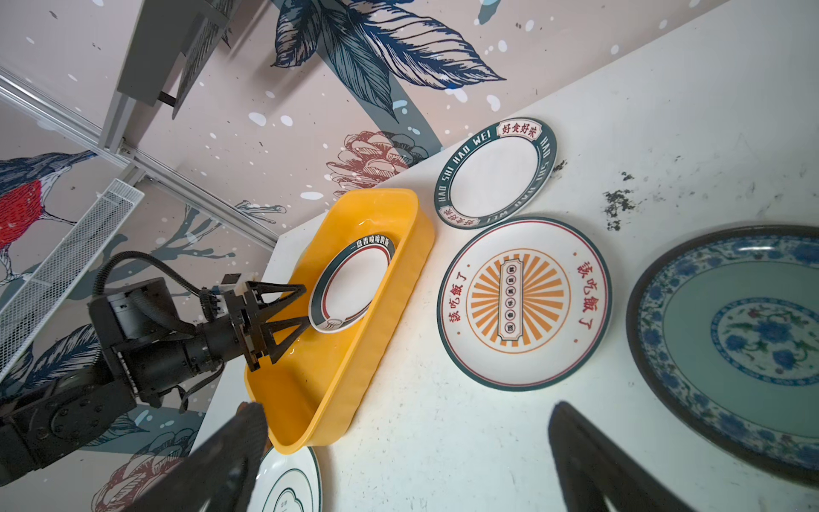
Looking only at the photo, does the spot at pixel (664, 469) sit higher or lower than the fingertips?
lower
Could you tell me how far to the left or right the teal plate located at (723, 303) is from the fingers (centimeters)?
right: 23.5 centimetres
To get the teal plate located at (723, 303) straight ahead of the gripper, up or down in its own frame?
down
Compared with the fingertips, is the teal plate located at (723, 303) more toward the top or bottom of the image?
top
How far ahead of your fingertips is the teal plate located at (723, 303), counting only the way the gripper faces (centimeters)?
10.9 centimetres
